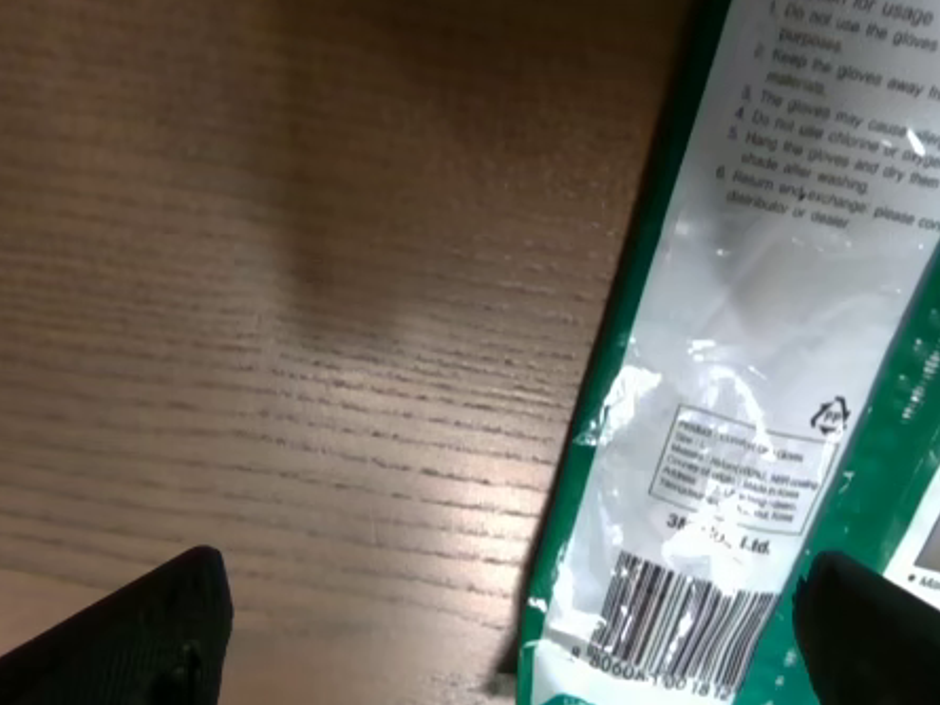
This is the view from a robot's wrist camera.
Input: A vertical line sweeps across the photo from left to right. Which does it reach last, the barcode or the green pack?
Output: The green pack.
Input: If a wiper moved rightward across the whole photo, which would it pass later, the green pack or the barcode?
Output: The green pack.
